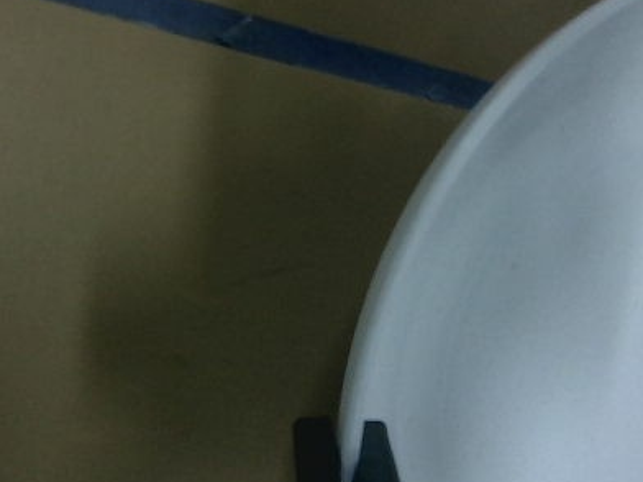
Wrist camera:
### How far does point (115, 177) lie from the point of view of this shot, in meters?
Estimated at 0.190 meters.

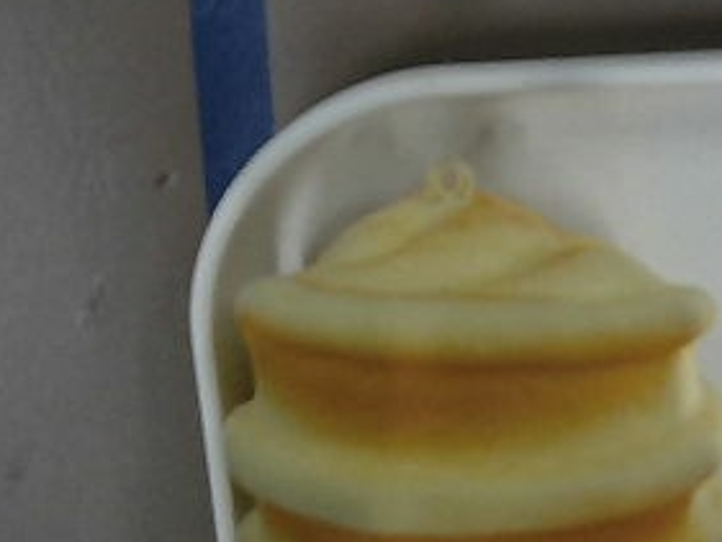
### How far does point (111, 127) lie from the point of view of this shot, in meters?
Estimated at 0.162 meters.

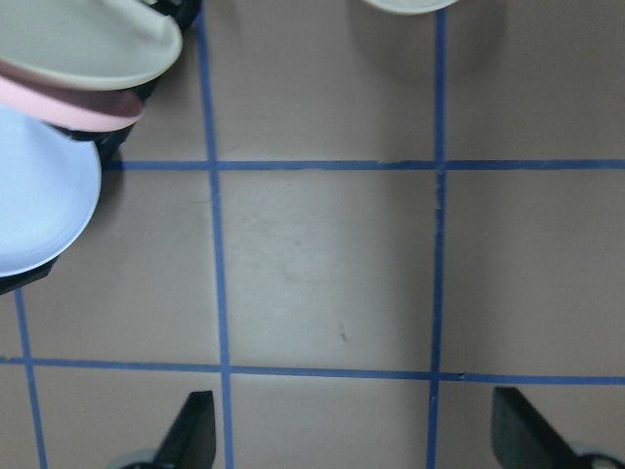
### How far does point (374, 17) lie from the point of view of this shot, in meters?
Estimated at 0.449 meters.

